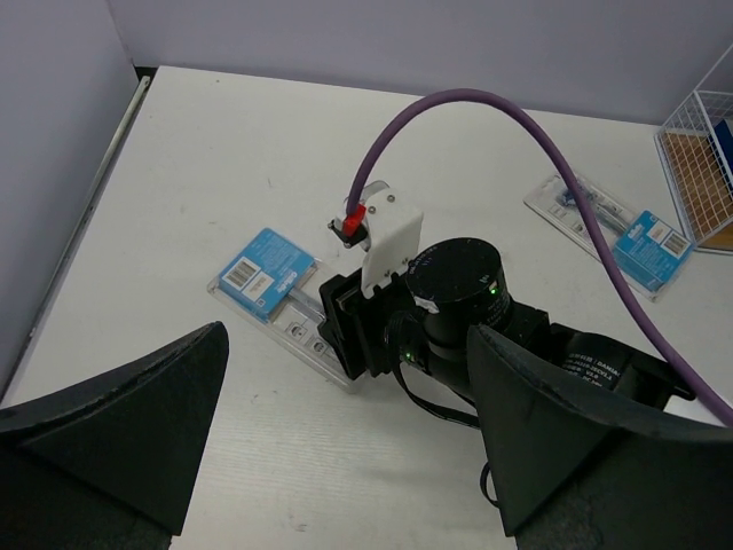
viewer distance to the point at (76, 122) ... 536 mm
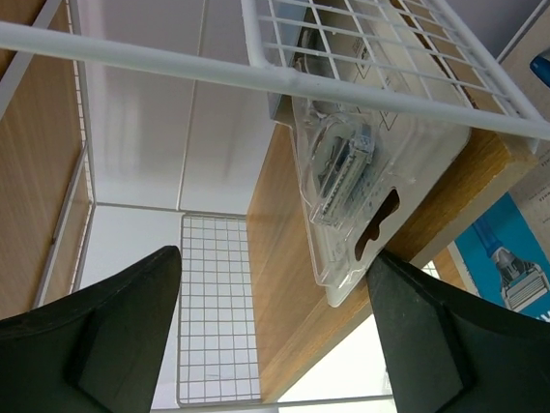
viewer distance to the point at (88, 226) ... 368 mm
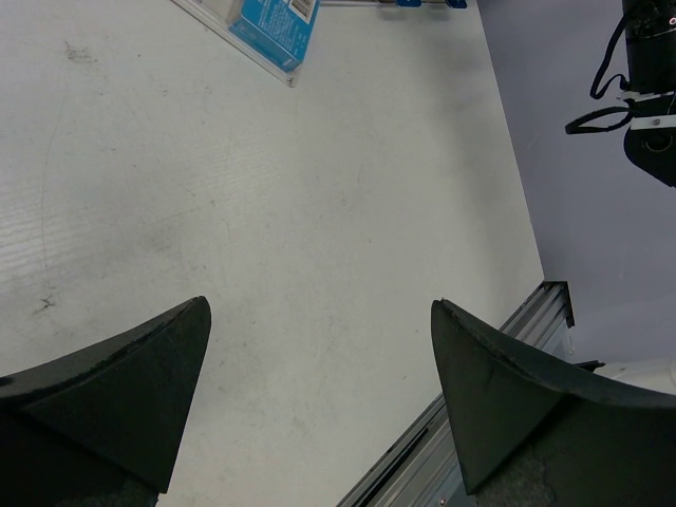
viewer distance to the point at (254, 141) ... 373 mm
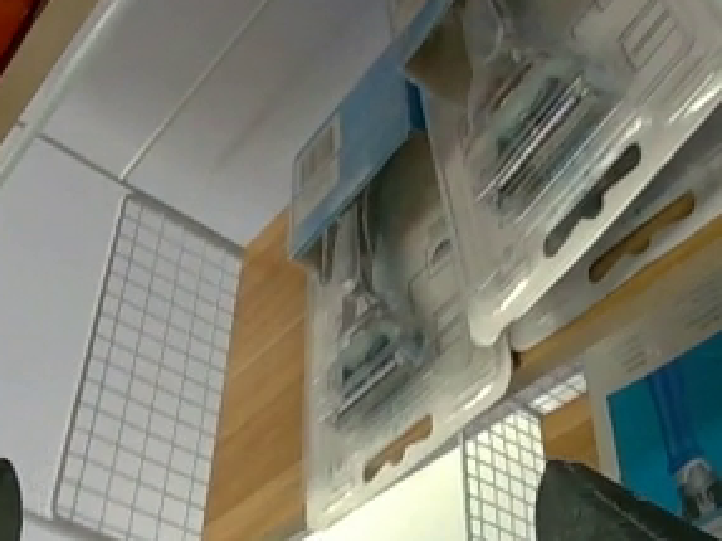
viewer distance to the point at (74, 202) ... 532 mm
